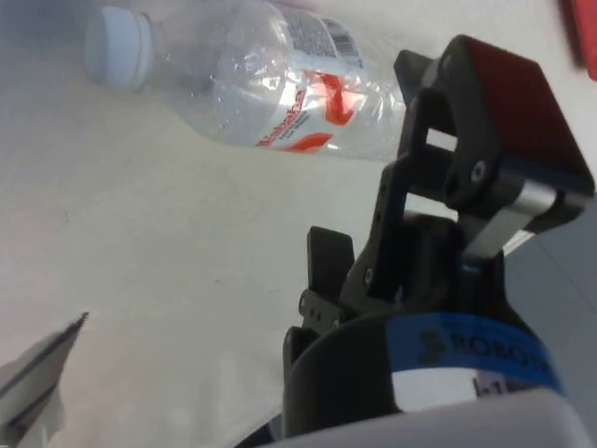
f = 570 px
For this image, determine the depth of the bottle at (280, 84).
Its depth is about 25.4 cm.
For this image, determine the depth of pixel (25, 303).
Its depth is about 38.6 cm.
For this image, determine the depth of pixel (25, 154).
Its depth is about 29.7 cm.
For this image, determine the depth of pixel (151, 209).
Its depth is about 36.8 cm.
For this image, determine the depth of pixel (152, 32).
Its depth is about 23.6 cm.
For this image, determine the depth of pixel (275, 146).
Its depth is about 28.9 cm.
